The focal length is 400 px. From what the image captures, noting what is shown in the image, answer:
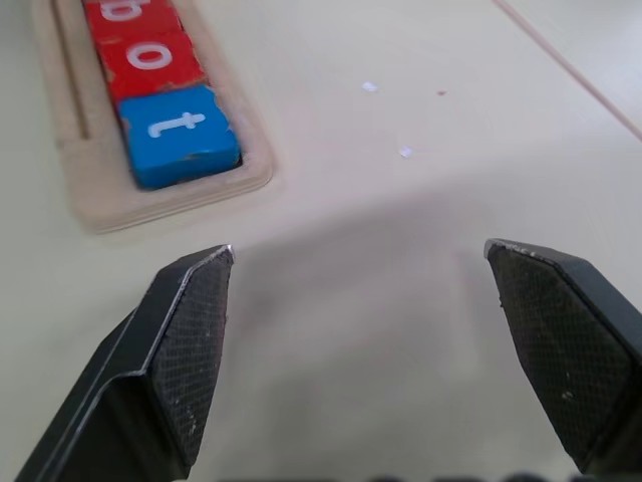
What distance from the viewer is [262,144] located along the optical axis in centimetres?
13.2

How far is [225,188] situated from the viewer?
12.2cm

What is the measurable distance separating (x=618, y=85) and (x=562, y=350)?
160 millimetres

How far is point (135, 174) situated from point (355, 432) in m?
0.094

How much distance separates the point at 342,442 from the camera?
9.0 centimetres

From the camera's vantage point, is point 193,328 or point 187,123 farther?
point 187,123

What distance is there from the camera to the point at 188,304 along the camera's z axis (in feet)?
0.232

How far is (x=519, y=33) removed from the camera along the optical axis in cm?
18.7

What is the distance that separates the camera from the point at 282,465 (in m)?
0.085

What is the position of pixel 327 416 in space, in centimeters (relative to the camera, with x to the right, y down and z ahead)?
(0.2, 4.1, 9.3)

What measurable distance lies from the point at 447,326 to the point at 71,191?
114mm

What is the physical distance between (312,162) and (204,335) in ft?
0.246

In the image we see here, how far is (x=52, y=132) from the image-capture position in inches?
5.02

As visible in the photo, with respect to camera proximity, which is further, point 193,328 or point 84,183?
point 84,183

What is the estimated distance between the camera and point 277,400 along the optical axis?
9.3cm

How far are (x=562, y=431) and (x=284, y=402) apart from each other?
0.186 feet

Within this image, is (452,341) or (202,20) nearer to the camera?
(452,341)

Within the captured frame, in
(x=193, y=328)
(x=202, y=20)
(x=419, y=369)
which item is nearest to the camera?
(x=193, y=328)

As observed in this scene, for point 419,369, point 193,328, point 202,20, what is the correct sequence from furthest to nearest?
point 202,20 > point 419,369 > point 193,328

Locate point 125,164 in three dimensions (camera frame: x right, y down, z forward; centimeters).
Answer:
(-5.9, -2.3, 12.1)

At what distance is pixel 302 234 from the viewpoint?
0.118m

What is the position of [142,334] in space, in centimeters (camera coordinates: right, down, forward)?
(-2.7, 1.5, 6.2)

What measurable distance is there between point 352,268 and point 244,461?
56mm
